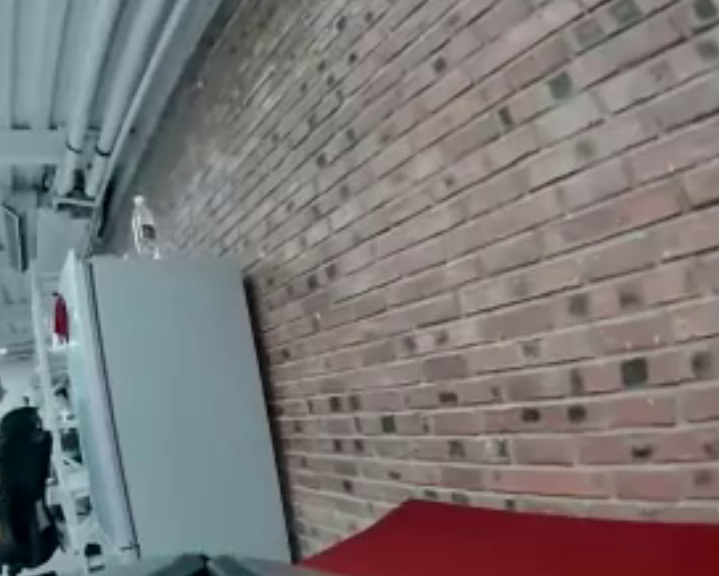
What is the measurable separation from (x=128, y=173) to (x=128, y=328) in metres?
1.81

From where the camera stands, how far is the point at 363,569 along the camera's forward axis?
22.06 inches

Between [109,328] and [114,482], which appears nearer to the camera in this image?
[114,482]

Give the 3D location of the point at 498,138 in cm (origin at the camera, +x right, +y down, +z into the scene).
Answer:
(26.3, -27.3, 77.8)

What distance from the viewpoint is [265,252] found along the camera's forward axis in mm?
1281

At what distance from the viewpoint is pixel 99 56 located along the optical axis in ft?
4.35

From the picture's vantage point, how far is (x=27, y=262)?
2829mm

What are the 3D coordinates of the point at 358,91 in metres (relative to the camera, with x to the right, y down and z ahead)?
(0.018, -0.479, 0.996)

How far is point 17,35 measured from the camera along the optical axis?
1.34 metres

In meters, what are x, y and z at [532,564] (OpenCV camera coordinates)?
(0.279, 0.372, 0.519)

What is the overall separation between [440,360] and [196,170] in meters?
1.29

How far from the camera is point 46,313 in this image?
179.9cm

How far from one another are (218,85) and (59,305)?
1.02 metres

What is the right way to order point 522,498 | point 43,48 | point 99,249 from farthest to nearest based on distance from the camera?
1. point 99,249
2. point 43,48
3. point 522,498

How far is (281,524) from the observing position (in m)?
1.12

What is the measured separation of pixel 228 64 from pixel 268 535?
5.385 ft

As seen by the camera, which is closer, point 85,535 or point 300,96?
point 300,96

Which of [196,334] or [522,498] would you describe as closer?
[522,498]

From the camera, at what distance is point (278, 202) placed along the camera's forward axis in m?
1.23

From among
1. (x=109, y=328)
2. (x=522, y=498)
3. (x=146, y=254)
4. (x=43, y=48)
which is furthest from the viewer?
(x=43, y=48)

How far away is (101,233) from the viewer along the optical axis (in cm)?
281.2

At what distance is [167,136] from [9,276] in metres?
2.87

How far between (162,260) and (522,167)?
928 millimetres
